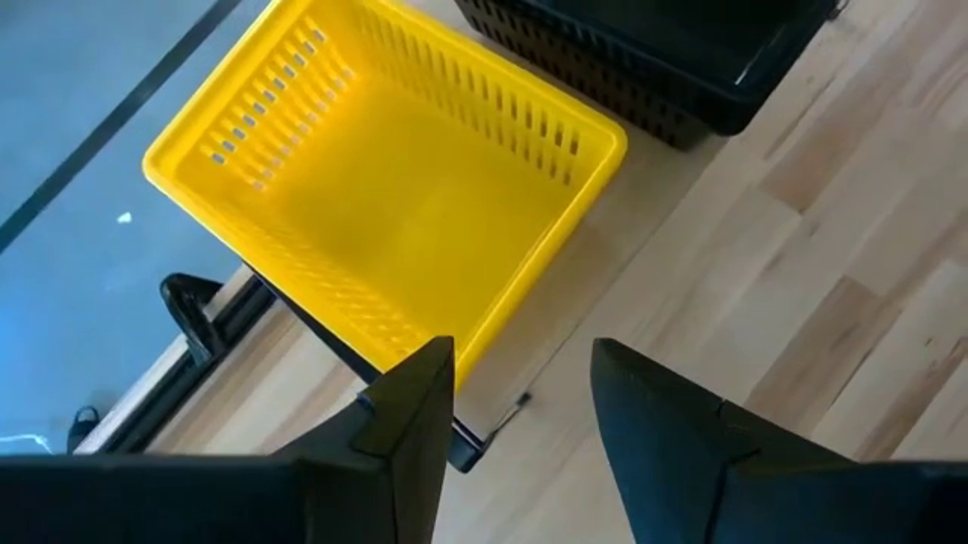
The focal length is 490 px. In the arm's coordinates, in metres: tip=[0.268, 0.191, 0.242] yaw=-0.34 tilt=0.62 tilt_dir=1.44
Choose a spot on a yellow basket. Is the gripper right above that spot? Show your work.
Yellow basket: at (384, 163)
Where the gripper would land: (555, 390)
Error right in the picture ≈ -0.078 m
Error up in the picture ≈ 0.108 m
Picture right, in the arm's axes = (cos(yaw), sin(yaw)) = (cos(-0.34), sin(-0.34)) = (0.943, -0.333)
Picture up, in the arm's axes = (-sin(yaw), cos(yaw)) = (0.333, 0.943)
Move = error right * picture right + error up * picture up = -0.078 * (0.943, -0.333) + 0.108 * (0.333, 0.943) = (-0.038, 0.128) m
Target = tip + move = (0.268, 0.191) + (-0.038, 0.128) = (0.230, 0.319) m
Distance to move = sqrt((-0.038)^2 + 0.128^2) = 0.134 m
Lined up (within 0.02 m)? 0.134 >= 0.02, so no
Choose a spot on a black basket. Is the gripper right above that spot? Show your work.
Black basket: at (684, 106)
Where the gripper would land: (555, 390)
Error right in the picture ≈ 0.059 m
Error up in the picture ≈ 0.105 m
Picture right, in the arm's axes = (cos(yaw), sin(yaw)) = (cos(-0.34), sin(-0.34)) = (0.943, -0.333)
Picture up, in the arm's axes = (-sin(yaw), cos(yaw)) = (0.333, 0.943)
Move = error right * picture right + error up * picture up = 0.059 * (0.943, -0.333) + 0.105 * (0.333, 0.943) = (0.091, 0.079) m
Target = tip + move = (0.268, 0.191) + (0.091, 0.079) = (0.359, 0.270) m
Distance to move = sqrt(0.091^2 + 0.079^2) = 0.121 m
Lined up (within 0.02 m)? 0.121 >= 0.02, so no
